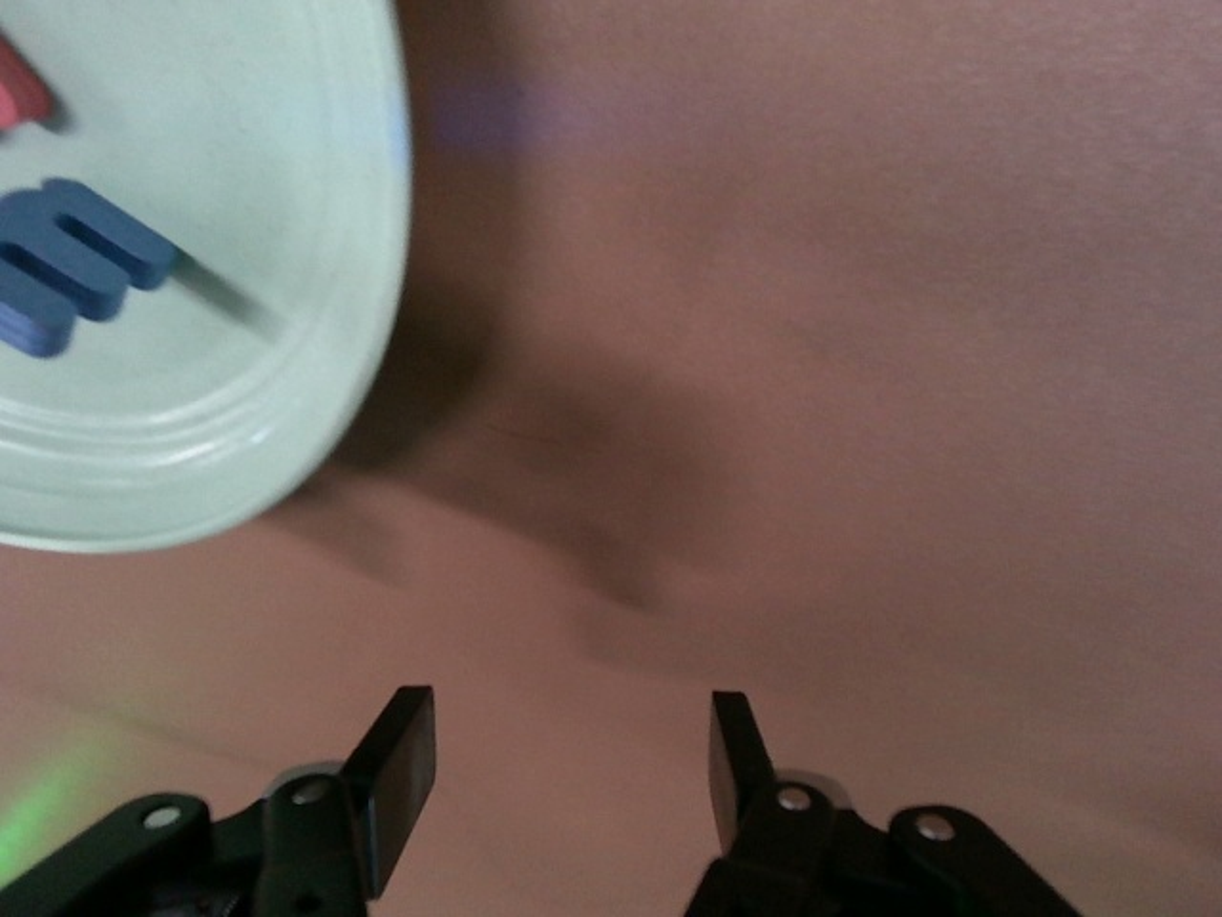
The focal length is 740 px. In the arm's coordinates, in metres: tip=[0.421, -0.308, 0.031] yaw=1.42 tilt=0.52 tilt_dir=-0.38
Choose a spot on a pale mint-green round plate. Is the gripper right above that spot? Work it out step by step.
Pale mint-green round plate: pixel (239, 123)
Spot straight below the gripper: (597, 616)
Offset right in the picture ≈ -0.059 m
Offset up in the picture ≈ 0.122 m
Picture right, in the arm's axes = (cos(yaw), sin(yaw)) = (cos(1.42), sin(1.42)) = (0.150, 0.989)
Picture up, in the arm's axes = (-sin(yaw), cos(yaw)) = (-0.989, 0.150)
Move = offset right × picture right + offset up × picture up = -0.059 × (0.150, 0.989) + 0.122 × (-0.989, 0.150) = (-0.130, -0.040) m
New position = tip + move = (0.421, -0.308) + (-0.130, -0.040) = (0.291, -0.348) m
Distance to move = √((-0.130)² + (-0.040)²) = 0.136 m
Lined up (within 0.02 m)? 0.136 ≥ 0.02, so no
